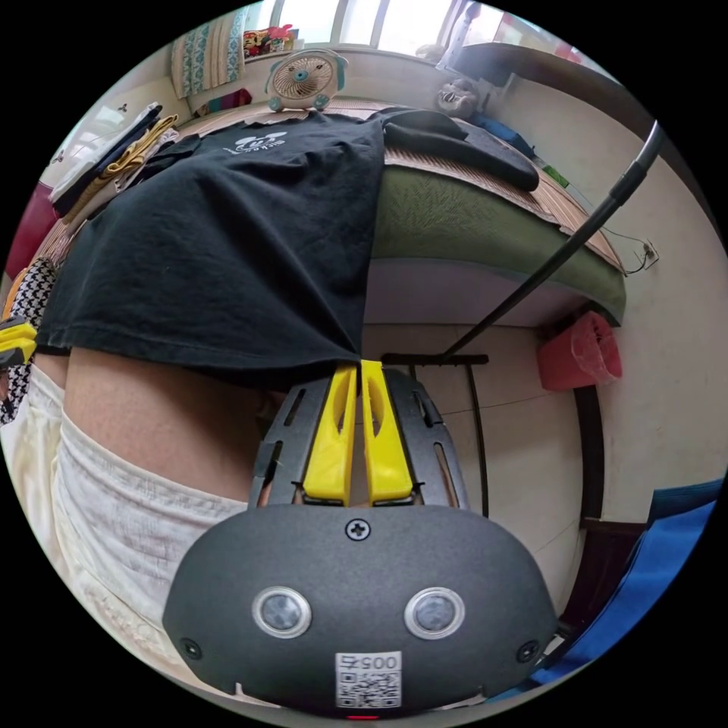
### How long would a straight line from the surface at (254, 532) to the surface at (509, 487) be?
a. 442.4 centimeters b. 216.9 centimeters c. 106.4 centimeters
c

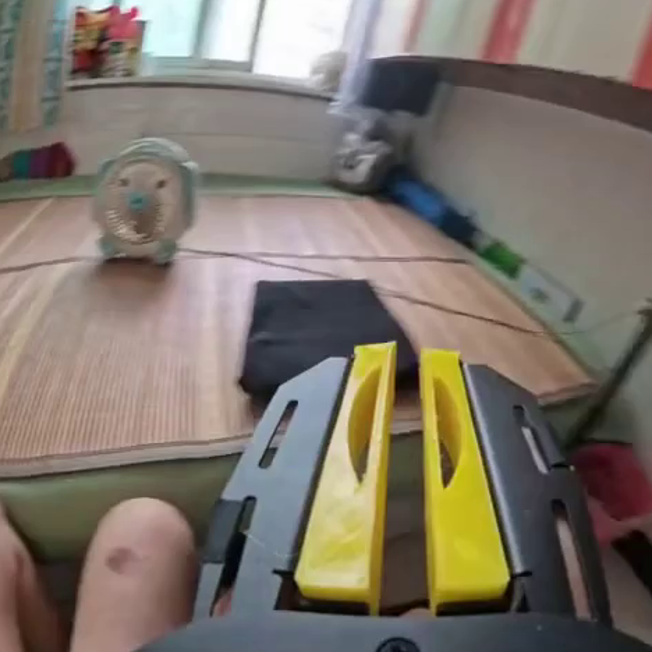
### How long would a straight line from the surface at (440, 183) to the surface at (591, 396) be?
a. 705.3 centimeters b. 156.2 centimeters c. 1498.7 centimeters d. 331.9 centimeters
b

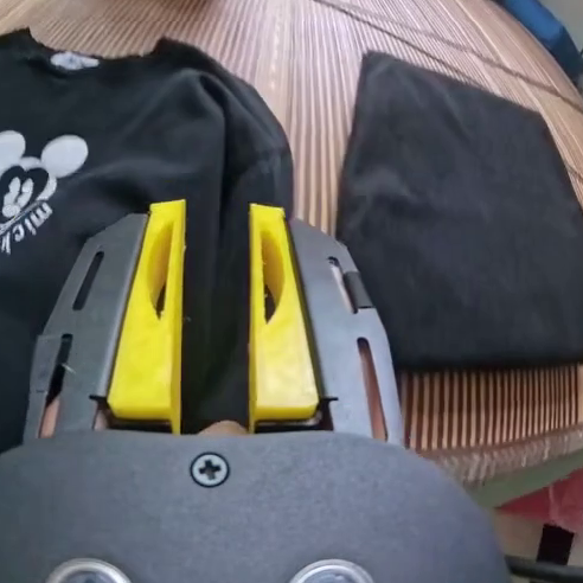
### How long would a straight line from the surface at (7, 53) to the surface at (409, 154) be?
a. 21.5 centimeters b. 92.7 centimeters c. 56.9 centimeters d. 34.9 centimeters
c

